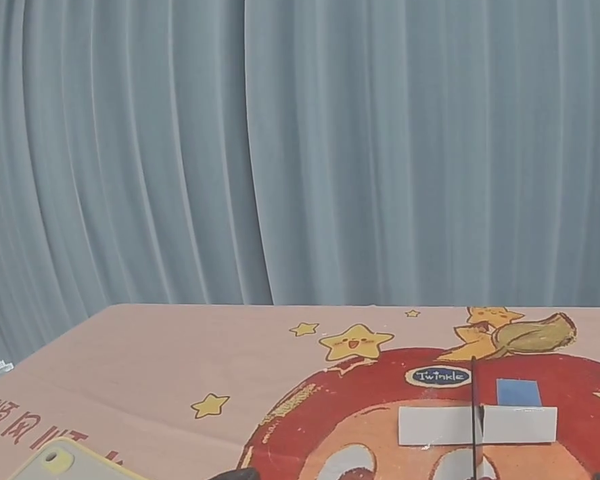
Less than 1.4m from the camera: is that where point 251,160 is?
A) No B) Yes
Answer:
B) Yes
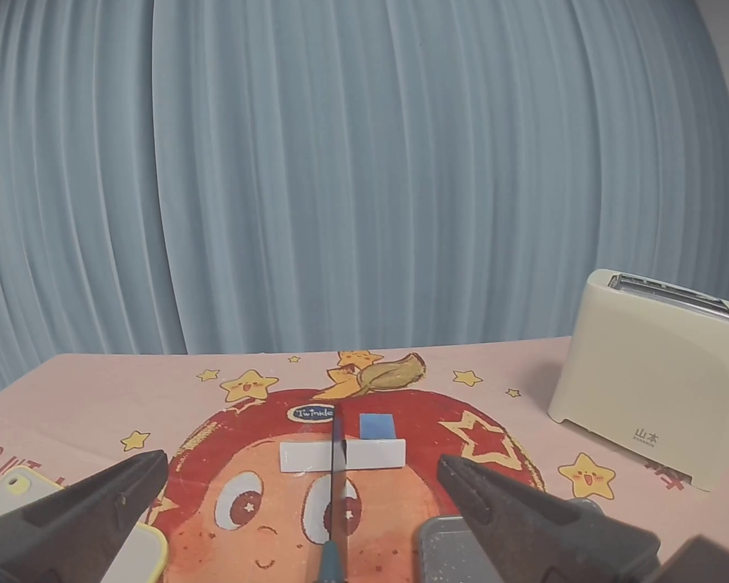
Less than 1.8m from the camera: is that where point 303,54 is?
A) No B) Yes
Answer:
B) Yes
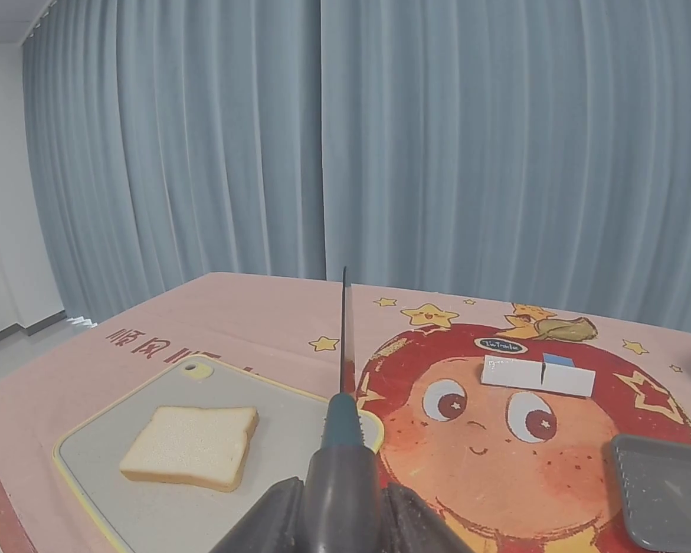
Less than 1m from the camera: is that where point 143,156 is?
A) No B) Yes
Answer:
A) No
